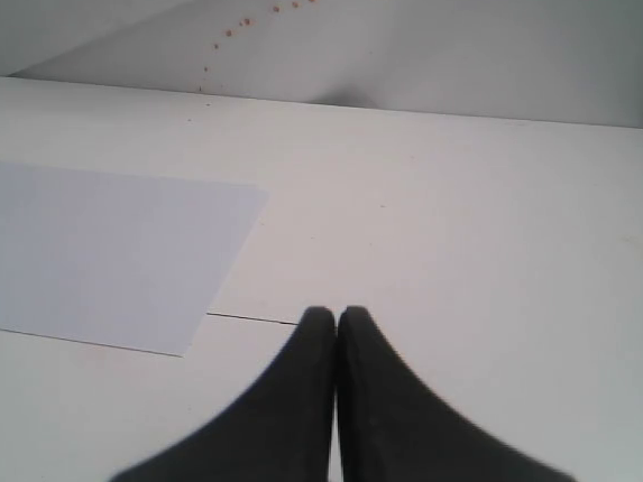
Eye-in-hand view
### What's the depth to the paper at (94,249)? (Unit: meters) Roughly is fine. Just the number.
0.44

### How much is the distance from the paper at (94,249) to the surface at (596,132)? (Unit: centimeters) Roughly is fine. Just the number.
56

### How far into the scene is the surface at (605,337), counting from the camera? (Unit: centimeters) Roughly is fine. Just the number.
38

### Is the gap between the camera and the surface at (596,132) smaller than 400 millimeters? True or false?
False

